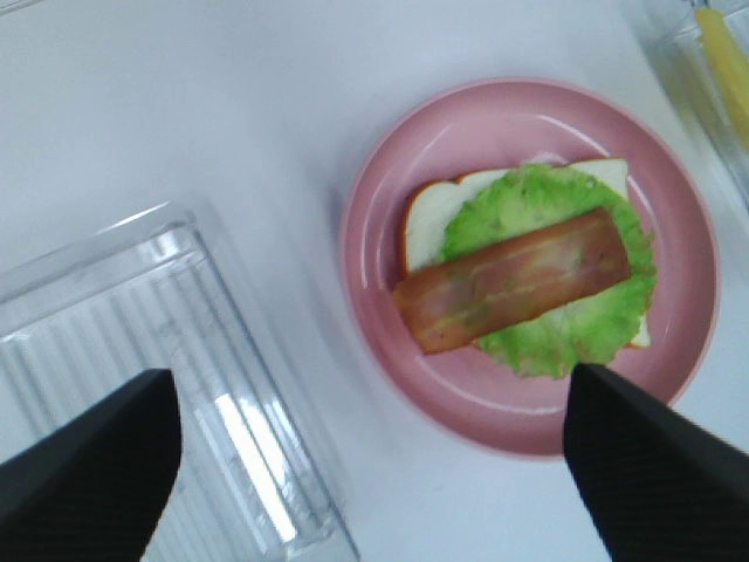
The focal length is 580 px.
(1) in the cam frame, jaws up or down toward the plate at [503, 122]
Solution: up
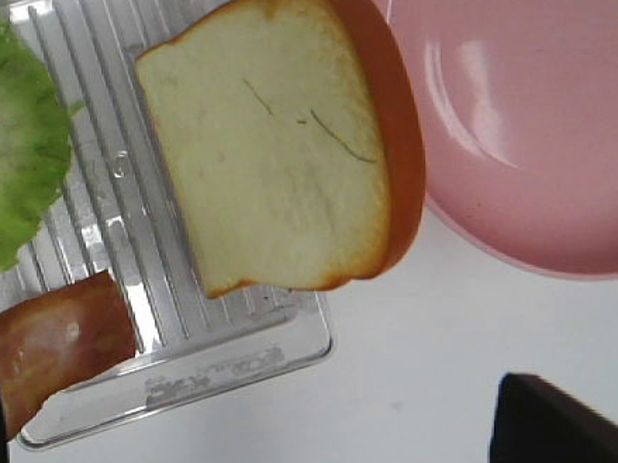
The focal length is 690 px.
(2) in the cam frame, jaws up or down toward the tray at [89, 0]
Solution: up
